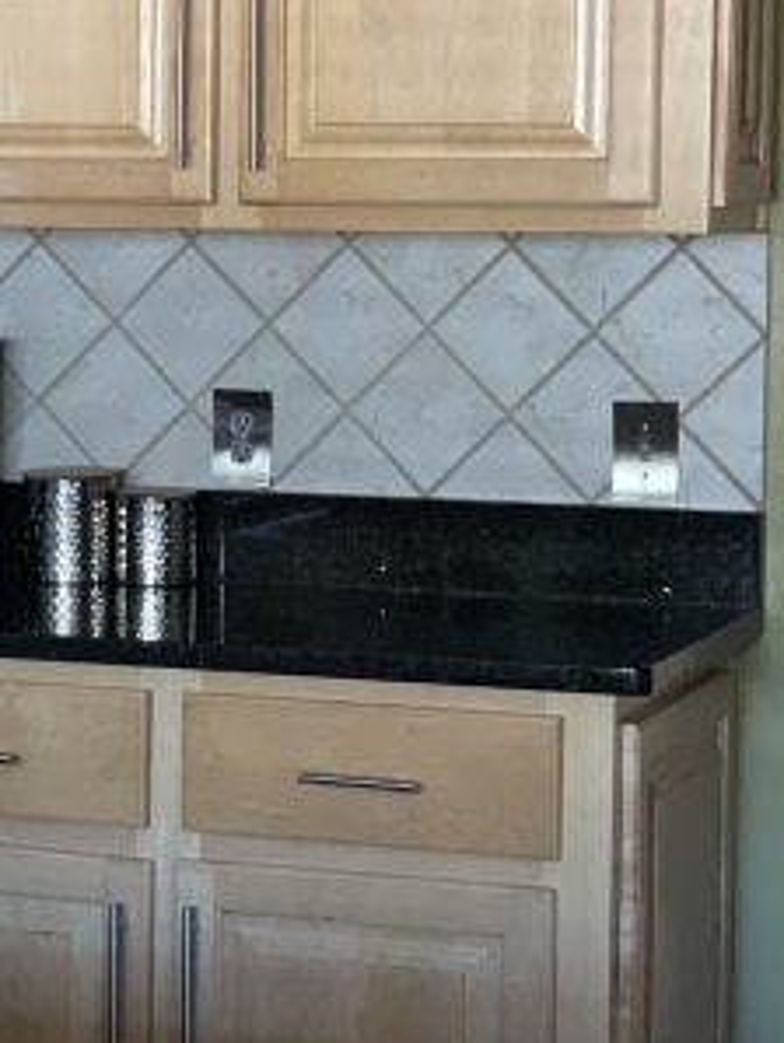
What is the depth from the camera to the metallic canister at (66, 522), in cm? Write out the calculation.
Edge pixels: (72, 469), (72, 590)
Physical span across the view ≈ 14.7 cm
Span in the image = 590 - 469 = 121 px
Focal length ≈ 3220 px
Depth = focal length · physical span / span in the image = 3220 · 14.7 / 121 = 391.2 cm
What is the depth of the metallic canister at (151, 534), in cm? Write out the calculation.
Edge pixels: (154, 488), (154, 593)
Physical span across the view ≈ 12.9 cm
Span in the image = 593 - 488 = 105 px
Depth = focal length · physical span / span in the image = 3220 · 12.9 / 105 = 395.6 cm
